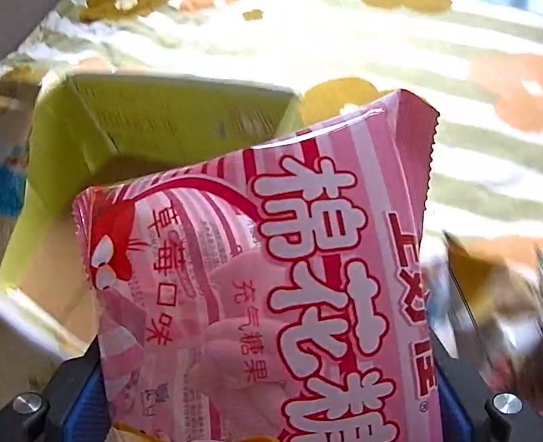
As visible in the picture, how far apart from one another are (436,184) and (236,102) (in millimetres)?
415

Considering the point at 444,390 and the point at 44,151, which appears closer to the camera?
the point at 444,390

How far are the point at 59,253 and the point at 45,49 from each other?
938mm

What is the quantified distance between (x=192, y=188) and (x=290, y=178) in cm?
2.2

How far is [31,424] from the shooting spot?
0.067m

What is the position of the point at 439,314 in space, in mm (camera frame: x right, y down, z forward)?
(118, 65, 267)

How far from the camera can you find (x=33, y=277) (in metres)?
0.405

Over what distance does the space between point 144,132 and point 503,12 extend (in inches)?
39.15

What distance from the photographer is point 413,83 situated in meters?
0.793

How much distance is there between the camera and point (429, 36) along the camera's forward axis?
0.874 m

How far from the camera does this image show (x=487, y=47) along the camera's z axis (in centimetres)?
81.4

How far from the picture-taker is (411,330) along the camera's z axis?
0.264 ft

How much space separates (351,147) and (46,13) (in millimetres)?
1473

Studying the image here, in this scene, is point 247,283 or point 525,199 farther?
point 525,199

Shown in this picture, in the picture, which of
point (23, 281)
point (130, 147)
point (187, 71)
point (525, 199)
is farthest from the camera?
point (187, 71)

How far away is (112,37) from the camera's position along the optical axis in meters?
1.042

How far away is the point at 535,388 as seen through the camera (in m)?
0.228

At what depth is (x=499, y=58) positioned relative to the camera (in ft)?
2.585

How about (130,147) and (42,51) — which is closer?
(130,147)

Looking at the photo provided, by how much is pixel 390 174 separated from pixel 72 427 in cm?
8.8

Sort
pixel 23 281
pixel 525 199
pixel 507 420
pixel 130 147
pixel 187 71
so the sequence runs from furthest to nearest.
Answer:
1. pixel 187 71
2. pixel 525 199
3. pixel 130 147
4. pixel 23 281
5. pixel 507 420

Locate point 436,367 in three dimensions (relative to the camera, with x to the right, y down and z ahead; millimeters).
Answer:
(39, 35, 88)

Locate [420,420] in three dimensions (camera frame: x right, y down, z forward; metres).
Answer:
(0.032, 0.043, 0.077)
